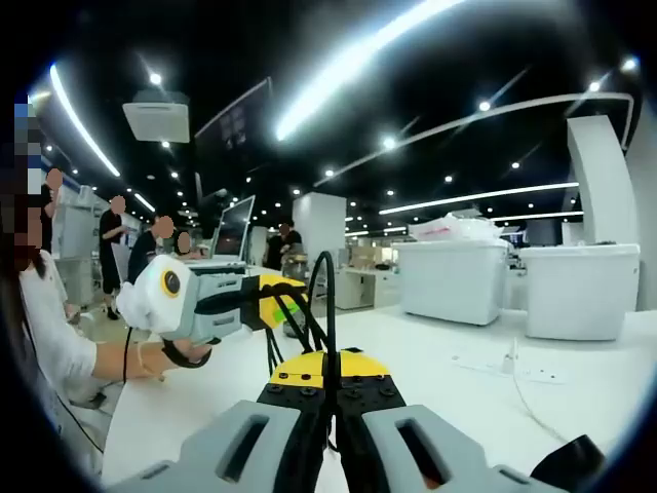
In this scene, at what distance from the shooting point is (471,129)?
8.222 ft

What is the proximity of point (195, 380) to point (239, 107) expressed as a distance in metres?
0.91

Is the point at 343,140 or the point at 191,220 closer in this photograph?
the point at 343,140

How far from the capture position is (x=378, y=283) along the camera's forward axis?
3.30 m

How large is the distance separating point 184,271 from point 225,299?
0.180 feet

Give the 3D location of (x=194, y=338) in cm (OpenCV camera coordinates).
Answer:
(-14.7, 9.3, 17.2)

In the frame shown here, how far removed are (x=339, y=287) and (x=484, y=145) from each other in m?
3.71

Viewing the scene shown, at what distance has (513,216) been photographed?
4.24m

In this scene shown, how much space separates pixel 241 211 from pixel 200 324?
0.71 m

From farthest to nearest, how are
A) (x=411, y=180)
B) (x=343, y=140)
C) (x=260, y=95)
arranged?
(x=411, y=180), (x=343, y=140), (x=260, y=95)

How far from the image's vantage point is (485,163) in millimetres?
3247

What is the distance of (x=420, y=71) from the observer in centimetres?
170.6

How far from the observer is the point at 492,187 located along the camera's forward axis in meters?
4.01

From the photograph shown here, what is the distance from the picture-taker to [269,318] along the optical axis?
18.9 centimetres

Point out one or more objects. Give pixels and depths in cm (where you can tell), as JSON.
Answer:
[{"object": "black cable", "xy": [331, 298]}, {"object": "white table", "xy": [431, 349], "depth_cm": 43.9}]

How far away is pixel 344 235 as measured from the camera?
5.62m

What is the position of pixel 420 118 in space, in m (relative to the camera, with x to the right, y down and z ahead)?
(1.168, -1.831, 2.553)

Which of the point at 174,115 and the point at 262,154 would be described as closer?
the point at 262,154
